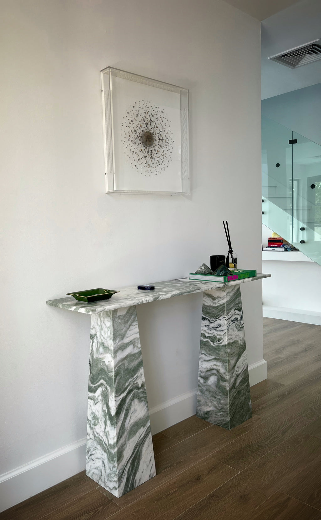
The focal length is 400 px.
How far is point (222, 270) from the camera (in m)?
2.264
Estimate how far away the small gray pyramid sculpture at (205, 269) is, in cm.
233.0
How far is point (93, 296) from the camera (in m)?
1.783
